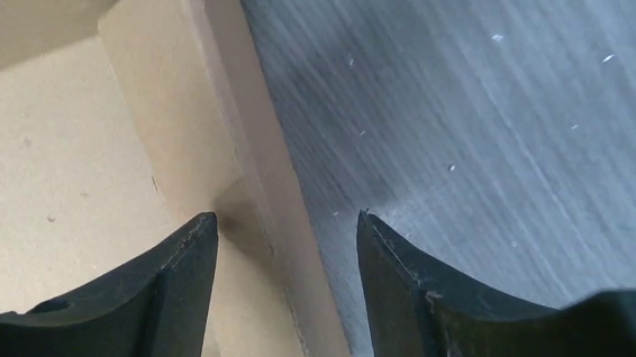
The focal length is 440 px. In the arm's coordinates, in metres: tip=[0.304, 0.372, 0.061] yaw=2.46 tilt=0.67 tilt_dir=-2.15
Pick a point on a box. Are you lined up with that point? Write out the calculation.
Box: pixel (105, 110)
Spot straight below the gripper: (283, 219)
Gap right in the picture ≈ -0.083 m
Gap up in the picture ≈ 0.033 m
Picture right, in the arm's axes = (cos(yaw), sin(yaw)) = (cos(2.46), sin(2.46)) = (-0.777, 0.630)
Picture up, in the arm's axes = (-sin(yaw), cos(yaw)) = (-0.630, -0.777)
Move = gap right * picture right + gap up * picture up = -0.083 * (-0.777, 0.630) + 0.033 * (-0.630, -0.777) = (0.044, -0.078) m
Target = tip + move = (0.304, 0.372) + (0.044, -0.078) = (0.348, 0.294) m
Distance to move = sqrt(0.044^2 + (-0.078)^2) = 0.090 m
Lined up (within 0.02 m)? 0.090 >= 0.02, so no
